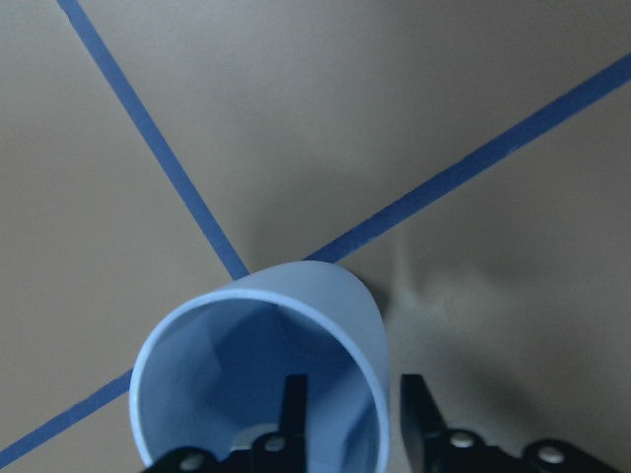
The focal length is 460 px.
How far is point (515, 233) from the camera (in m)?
0.216
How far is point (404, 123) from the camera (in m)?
0.215
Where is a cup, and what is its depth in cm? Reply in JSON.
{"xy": [260, 394], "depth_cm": 20.8}
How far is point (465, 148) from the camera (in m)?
0.211
